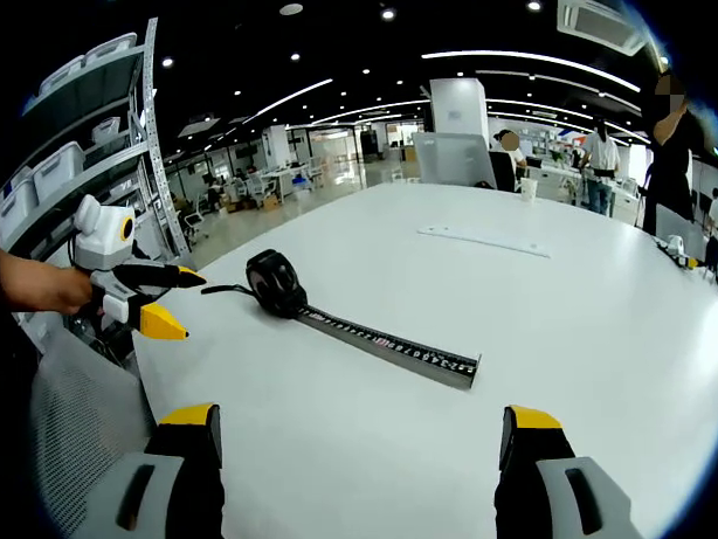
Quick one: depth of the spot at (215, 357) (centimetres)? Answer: 27.4 cm
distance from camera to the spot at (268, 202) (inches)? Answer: 171.7 in
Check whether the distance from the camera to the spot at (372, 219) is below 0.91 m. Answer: yes
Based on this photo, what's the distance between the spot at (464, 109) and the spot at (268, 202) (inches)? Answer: 162.6 in
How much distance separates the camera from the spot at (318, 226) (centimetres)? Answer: 66.6 cm
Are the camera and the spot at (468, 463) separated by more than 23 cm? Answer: no
